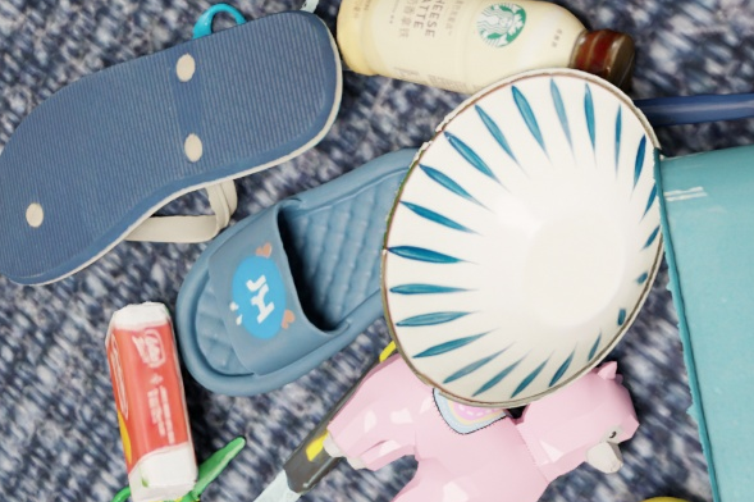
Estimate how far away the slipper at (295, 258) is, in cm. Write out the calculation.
Opposite edges: (415, 150), (193, 377)
Real size across the view ≈ 18.9 cm
Apparent size = √((415 - 193)² + (377 - 150)²) = 318 px
Focal length ≈ 1170 px
Depth = focal length × real size / apparent size = 1170 × 18.9 / 318 = 69.5 cm
